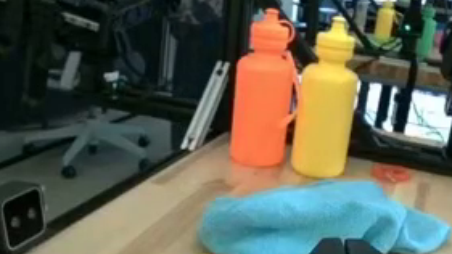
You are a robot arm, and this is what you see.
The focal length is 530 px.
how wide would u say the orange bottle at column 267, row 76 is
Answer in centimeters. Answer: 7.1 centimeters
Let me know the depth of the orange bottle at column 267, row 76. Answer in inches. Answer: 25.3 inches
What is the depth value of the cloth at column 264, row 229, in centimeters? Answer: 45.3 centimeters
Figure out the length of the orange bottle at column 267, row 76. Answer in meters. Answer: 0.197 meters
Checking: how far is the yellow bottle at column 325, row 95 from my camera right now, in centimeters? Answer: 63.6 centimeters
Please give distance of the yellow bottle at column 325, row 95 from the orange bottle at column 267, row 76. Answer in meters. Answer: 0.075 meters
